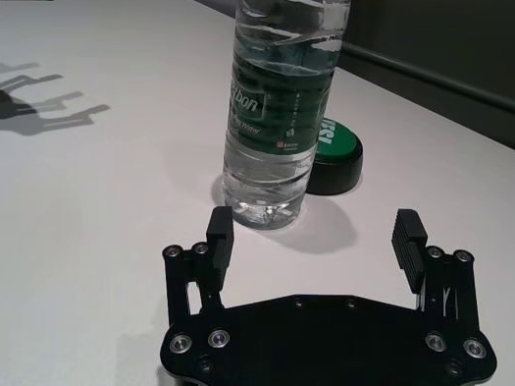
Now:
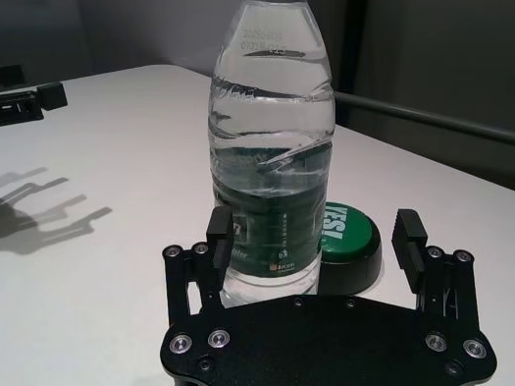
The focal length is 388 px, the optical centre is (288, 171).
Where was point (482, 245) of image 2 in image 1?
[447, 171]
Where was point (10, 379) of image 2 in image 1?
[31, 228]
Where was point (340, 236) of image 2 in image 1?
[329, 141]
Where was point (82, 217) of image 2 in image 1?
[81, 110]
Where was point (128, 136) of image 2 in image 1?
[119, 45]
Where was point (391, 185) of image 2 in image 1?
[372, 117]
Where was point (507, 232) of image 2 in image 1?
[469, 164]
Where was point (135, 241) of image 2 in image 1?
[135, 135]
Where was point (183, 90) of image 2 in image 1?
[172, 11]
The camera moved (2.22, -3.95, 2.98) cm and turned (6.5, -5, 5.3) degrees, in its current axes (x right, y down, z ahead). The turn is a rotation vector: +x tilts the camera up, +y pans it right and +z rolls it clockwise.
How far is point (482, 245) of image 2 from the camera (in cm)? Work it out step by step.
Same point in image 1: (447, 171)
Lens distortion: small
Corrected for the turn = (447, 171) rotated by (-6.5, 5, -5.3) degrees = (490, 199)
Disparity in y = 199 − 245 = -46 px
Pixels from centre = 199 − 171 = 28 px
Depth = (focal length × move down − pixels from centre × move ahead) ÷ disparity = (388 × (-3.95) − 28 × 2.98) ÷ (-46) = (-1532.6 − 83.44) ÷ (-46) = -1616.04 ÷ (-46) = 35.1 cm
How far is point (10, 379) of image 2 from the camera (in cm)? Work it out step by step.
Same point in image 1: (31, 228)
Lens distortion: small
Corrected for the turn = (31, 228) rotated by (-6.5, 5, -5.3) degrees = (79, 291)
Disparity in y = 291 − 379 = -88 px
Pixels from centre = 291 − 171 = 120 px
Depth = (focal length × move down − pixels from centre × move ahead) ÷ disparity = (388 × (-3.95) − 120 × 2.98) ÷ (-88) = (-1532.6 − 357.6) ÷ (-88) = -1890.2 ÷ (-88) = 21.5 cm
